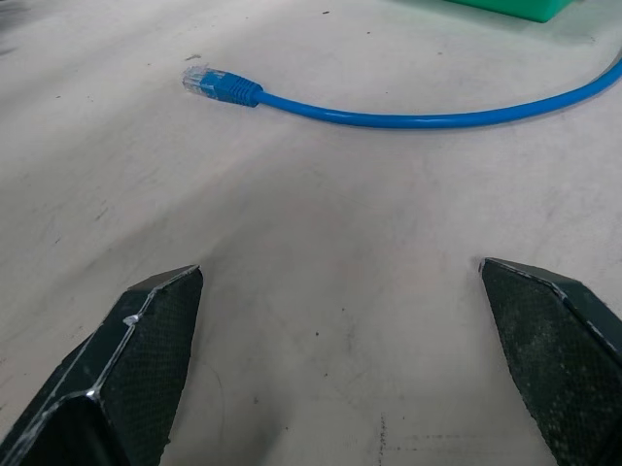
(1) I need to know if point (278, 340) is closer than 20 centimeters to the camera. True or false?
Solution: True
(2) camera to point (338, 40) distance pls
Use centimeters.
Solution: 19.5 centimeters
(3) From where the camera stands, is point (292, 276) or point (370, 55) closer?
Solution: Point (292, 276)
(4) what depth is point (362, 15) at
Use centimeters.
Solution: 21.2 centimeters
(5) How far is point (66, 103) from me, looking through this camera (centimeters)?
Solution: 18.5 centimeters
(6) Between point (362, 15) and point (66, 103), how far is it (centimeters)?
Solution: 16.2 centimeters
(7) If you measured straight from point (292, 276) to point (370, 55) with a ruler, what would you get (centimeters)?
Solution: 12.5 centimeters
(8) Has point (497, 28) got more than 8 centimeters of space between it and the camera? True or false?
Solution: True
